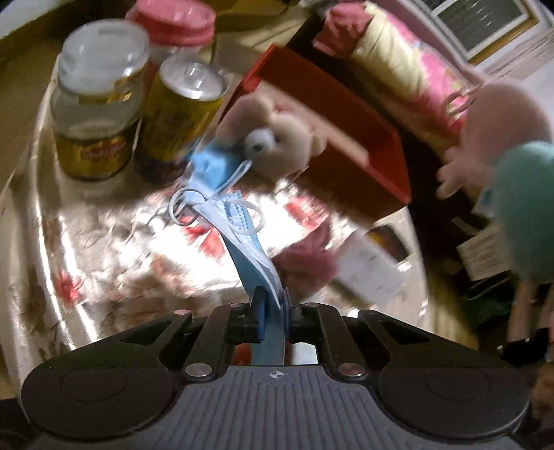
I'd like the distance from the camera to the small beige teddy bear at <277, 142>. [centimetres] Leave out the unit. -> 25.8
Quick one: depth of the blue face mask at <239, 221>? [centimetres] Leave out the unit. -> 14.7
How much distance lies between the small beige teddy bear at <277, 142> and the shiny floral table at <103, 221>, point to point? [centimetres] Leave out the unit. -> 18.6
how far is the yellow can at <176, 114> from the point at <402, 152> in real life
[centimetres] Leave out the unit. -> 39.9
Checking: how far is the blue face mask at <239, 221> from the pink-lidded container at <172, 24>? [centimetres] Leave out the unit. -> 15.7
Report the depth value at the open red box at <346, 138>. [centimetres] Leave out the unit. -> 45.7
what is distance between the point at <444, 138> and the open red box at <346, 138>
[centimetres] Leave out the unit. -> 35.0
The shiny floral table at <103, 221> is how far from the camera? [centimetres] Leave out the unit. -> 19.1
